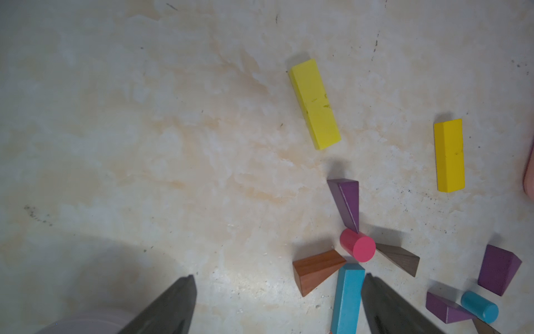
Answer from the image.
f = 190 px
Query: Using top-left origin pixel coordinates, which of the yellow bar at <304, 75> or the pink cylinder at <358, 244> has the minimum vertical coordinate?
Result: the yellow bar
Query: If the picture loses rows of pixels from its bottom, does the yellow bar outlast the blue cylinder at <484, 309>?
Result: yes
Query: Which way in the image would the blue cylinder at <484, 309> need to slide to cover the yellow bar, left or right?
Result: left
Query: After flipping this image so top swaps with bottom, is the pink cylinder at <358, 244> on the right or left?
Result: right
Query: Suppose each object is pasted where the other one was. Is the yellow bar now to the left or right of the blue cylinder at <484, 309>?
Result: right
